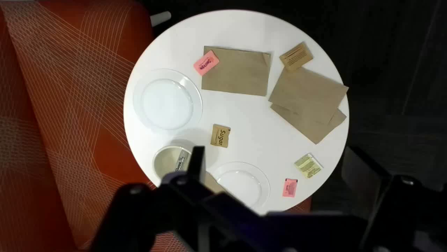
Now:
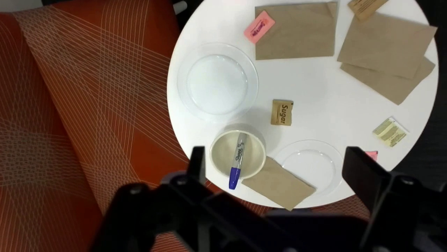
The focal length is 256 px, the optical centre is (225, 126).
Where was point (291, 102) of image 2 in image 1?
[228, 128]
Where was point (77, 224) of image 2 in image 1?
[33, 205]
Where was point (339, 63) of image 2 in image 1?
[270, 103]
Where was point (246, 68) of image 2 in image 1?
[192, 95]
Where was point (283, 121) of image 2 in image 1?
[220, 143]
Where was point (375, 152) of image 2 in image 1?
[296, 180]
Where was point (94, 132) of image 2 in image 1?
[62, 122]
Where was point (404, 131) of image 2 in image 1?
[319, 167]
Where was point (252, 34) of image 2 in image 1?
[200, 67]
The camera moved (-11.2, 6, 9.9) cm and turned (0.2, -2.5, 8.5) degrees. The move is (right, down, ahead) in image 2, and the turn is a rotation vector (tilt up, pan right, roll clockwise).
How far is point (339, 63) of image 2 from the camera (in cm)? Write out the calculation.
In image 1: (270, 103)
Lens distortion: small
Corrected for the turn = (270, 103) rotated by (-0.2, 2.5, -8.5) degrees = (278, 96)
Shift in x = 278 − 339 = -61 px
Pixels from centre = 278 − 225 = 53 px
Depth = (focal length × move right − pixels from centre × move ahead) / shift = (256 × (-11.2) − 53 × 9.9) / (-61) = (-2867.2 − 524.7) / (-61) = -3391.9 / (-61) = 55.6 cm
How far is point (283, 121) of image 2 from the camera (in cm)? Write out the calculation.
In image 1: (220, 143)
Lens distortion: small
Corrected for the turn = (220, 143) rotated by (-0.2, 2.5, -8.5) degrees = (234, 144)
Shift in x = 234 − 283 = -49 px
Pixels from centre = 234 − 225 = 9 px
Depth = (focal length × move right − pixels from centre × move ahead) / shift = (256 × (-11.2) − 9 × 9.9) / (-49) = (-2867.2 − 89.1) / (-49) = -2956.3 / (-49) = 60.3 cm
